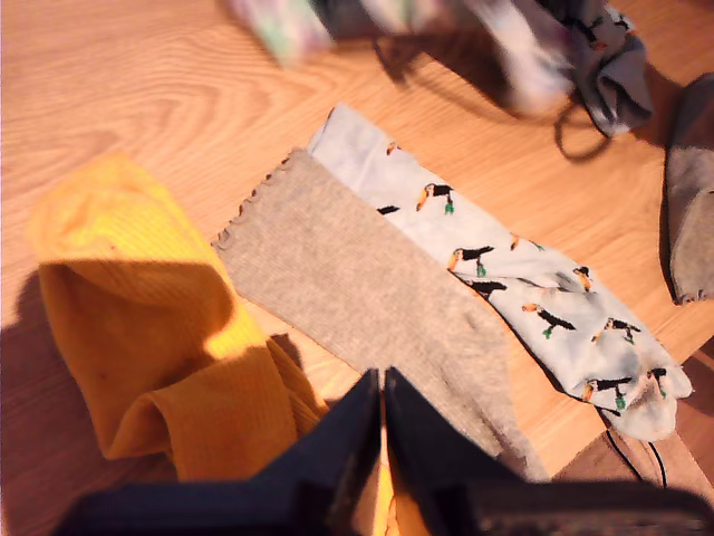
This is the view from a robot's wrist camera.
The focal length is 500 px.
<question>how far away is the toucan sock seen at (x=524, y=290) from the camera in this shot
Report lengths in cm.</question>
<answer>Looks like 30.9 cm.</answer>
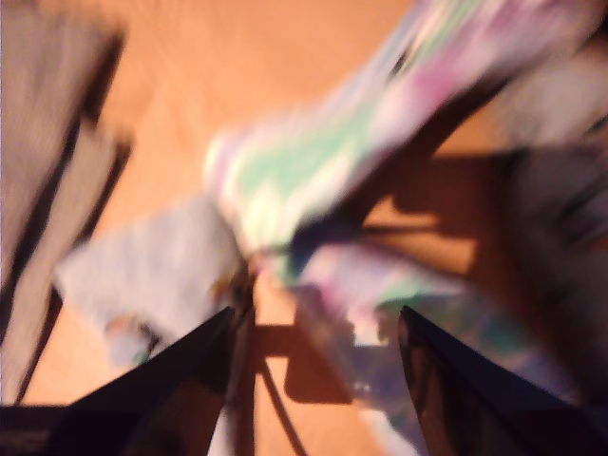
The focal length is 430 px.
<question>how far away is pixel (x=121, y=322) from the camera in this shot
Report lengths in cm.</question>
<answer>Looks like 18.4 cm.</answer>
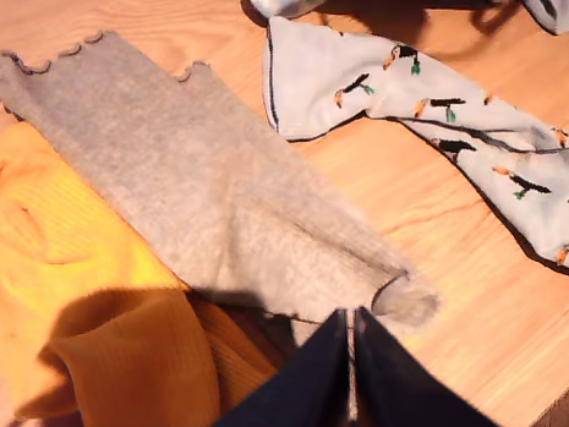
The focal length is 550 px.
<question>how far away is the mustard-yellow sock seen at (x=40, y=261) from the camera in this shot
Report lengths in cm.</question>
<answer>Looks like 24.7 cm.</answer>
